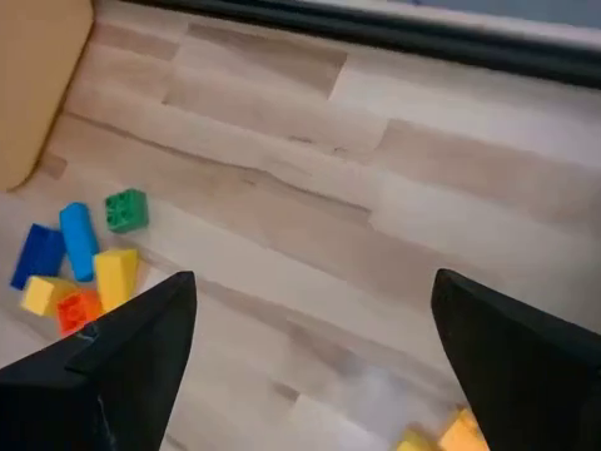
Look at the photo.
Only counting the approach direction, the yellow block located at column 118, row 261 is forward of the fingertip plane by 8.8 inches.
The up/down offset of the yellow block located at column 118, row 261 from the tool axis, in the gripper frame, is 3.9 inches down.
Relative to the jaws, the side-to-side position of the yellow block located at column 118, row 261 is 6.1 inches to the left.
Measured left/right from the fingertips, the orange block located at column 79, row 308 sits 7.6 inches to the left.
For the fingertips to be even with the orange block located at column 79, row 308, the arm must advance 8.4 inches.
